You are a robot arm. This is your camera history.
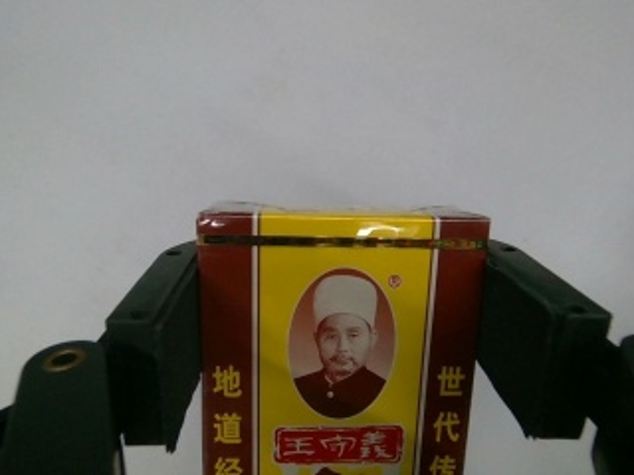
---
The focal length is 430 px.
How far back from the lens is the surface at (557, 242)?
0.204m.

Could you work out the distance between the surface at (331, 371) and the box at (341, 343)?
0.006m.

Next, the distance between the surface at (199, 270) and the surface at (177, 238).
0.125m.

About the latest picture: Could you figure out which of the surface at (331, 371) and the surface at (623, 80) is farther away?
The surface at (623, 80).

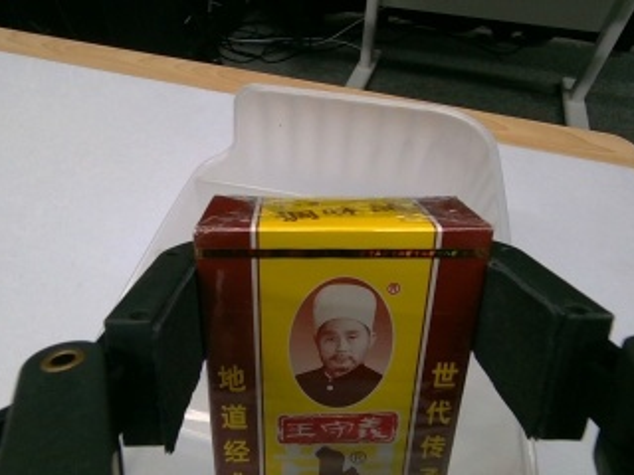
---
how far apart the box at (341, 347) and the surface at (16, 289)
0.232m.

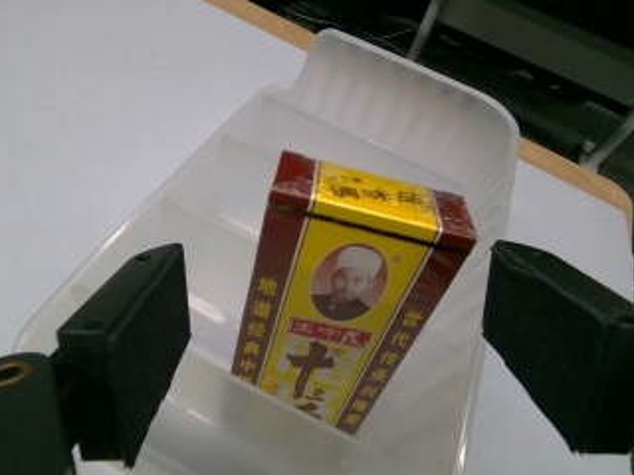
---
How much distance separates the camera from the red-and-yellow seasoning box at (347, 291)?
0.134m.

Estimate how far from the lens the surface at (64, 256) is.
0.225m.

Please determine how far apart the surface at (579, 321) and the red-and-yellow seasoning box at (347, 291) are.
0.072m.

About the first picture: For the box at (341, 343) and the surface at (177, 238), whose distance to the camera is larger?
The surface at (177, 238).

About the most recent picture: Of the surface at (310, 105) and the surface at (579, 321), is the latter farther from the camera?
No.

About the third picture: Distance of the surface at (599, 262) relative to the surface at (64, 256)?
0.361m.

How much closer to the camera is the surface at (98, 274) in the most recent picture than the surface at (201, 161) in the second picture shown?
0.154m.

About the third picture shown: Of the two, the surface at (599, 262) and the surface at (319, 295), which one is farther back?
The surface at (599, 262).

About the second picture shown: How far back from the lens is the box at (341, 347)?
0.089m.

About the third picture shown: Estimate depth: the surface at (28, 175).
0.249m.

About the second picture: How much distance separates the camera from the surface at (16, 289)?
0.239m.

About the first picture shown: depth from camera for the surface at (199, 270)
0.084m.

